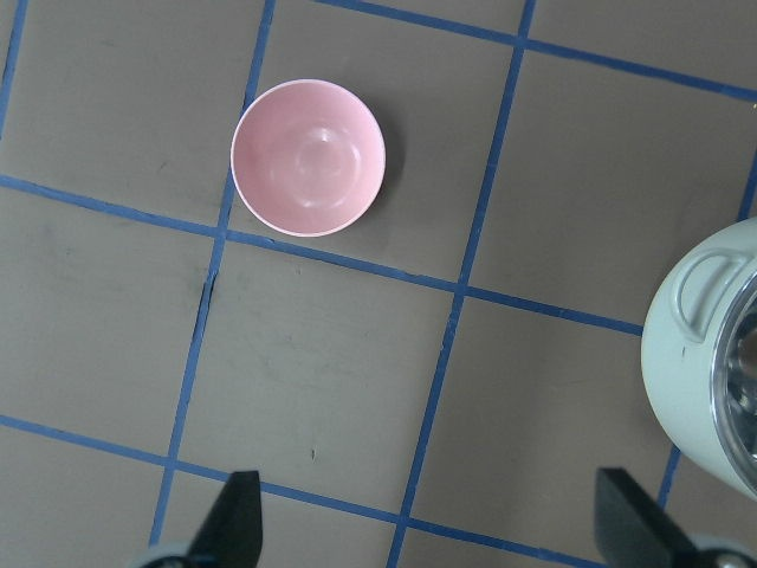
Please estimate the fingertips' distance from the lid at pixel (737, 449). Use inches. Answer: 13.9 inches
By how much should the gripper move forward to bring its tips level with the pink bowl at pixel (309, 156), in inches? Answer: 14.8 inches
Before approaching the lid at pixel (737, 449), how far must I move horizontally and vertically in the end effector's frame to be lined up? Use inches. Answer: 9.9 inches right; 3.5 inches down
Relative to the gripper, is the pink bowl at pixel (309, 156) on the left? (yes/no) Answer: yes
